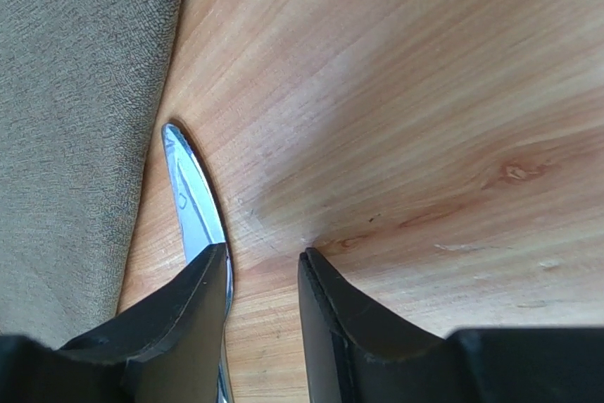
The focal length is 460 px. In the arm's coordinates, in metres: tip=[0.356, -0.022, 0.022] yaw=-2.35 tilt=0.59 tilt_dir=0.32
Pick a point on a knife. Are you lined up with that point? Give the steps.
Knife: pixel (193, 196)
Spot straight below the gripper: (274, 238)
Gap right in the picture: about -0.028 m
Gap up in the picture: about 0.012 m
Picture right, in the arm's axes = (cos(yaw), sin(yaw)) = (cos(-2.35), sin(-2.35)) = (-0.703, -0.711)
Picture up, in the arm's axes = (-sin(yaw), cos(yaw)) = (0.711, -0.703)
Move = gap right * picture right + gap up * picture up = -0.028 * (-0.703, -0.711) + 0.012 * (0.711, -0.703) = (0.028, 0.011) m
New position = tip + move = (0.356, -0.022) + (0.028, 0.011) = (0.384, -0.011) m
Distance to move = sqrt(0.028^2 + 0.011^2) = 0.030 m
Lined up (within 0.02 m)? 0.030 >= 0.02, so no
